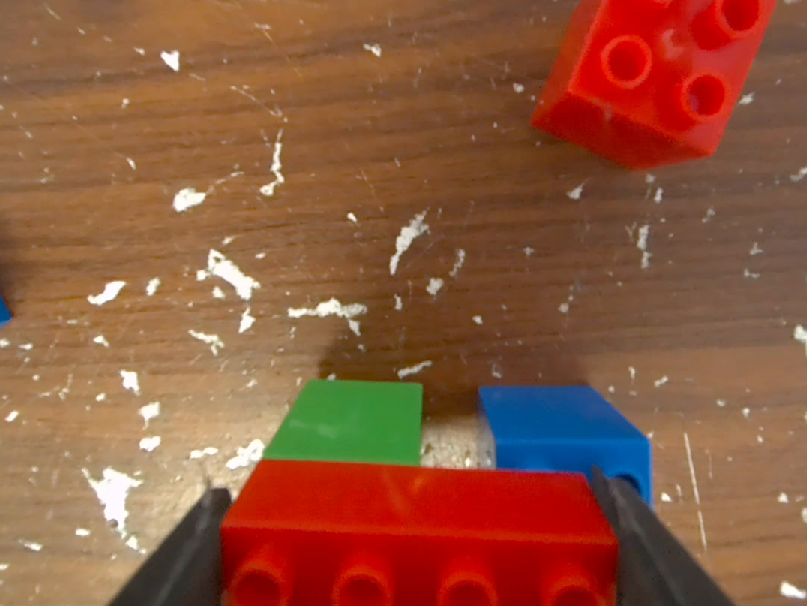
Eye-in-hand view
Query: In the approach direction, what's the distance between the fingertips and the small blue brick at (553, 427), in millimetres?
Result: 20 millimetres forward.
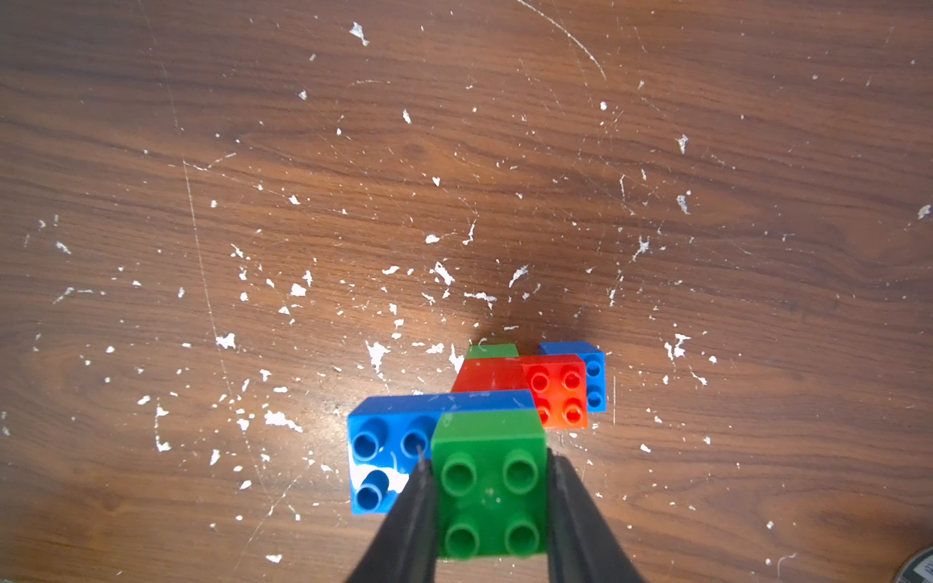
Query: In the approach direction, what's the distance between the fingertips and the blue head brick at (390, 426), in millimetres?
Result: 16 millimetres forward.
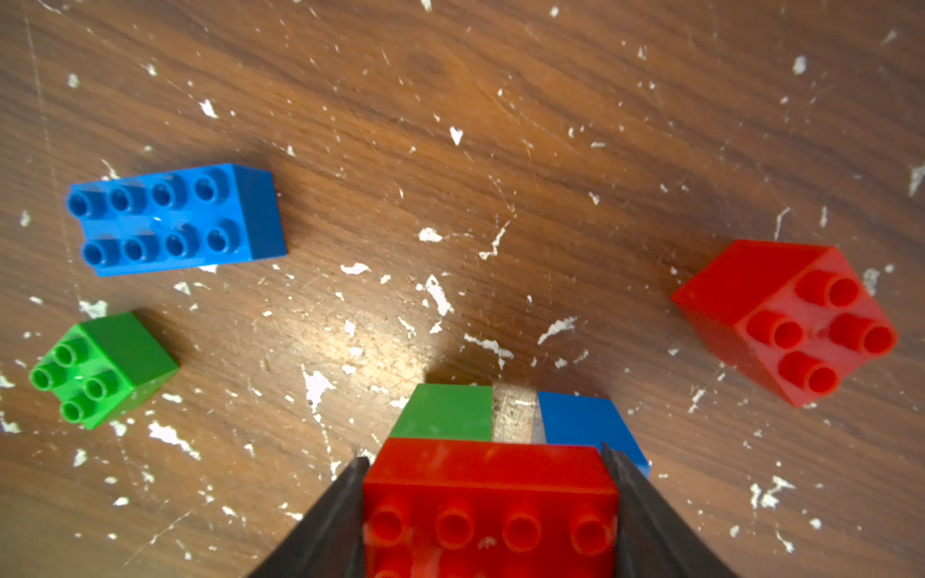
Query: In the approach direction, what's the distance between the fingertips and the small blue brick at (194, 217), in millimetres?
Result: 50 millimetres forward.
